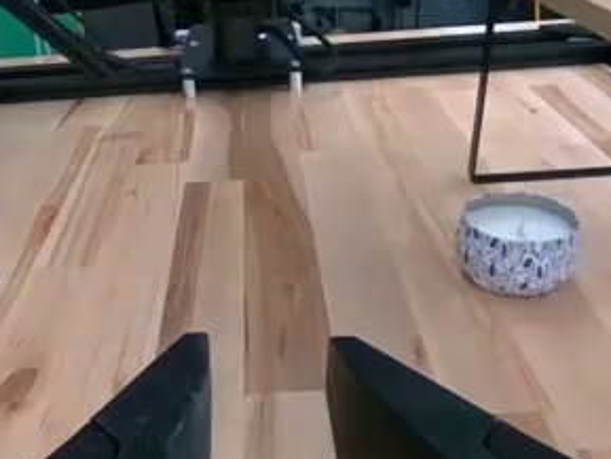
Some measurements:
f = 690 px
If you measured straight from the point at x=13, y=195 to the point at x=523, y=75 with a ruler, what would you get, in cm? Digits only.
Answer:
49.4
Depth estimate for the point at x=45, y=278, please. [cm] Digits only.
Answer:
39.9
the point at x=96, y=369 or the point at x=360, y=151 nearer to camera
Answer:
point at x=96, y=369
Could you work out the distance between the point at x=45, y=278 and the point at x=263, y=286, in cm? Digits only.
Answer:
13.3
Depth estimate for the point at x=320, y=443, please. [cm] Digits only.
Answer:
28.8
If I drew a straight line from the point at x=320, y=443 to the point at x=360, y=151, how long would it be, in cm? Digits only.
Answer:
31.0
Checking: how far is the point at x=263, y=286 from my camera right now, in cm? Digits only.
Answer:
39.0
closer to camera: the point at x=13, y=195 or the point at x=523, y=75?
Answer:
point at x=13, y=195
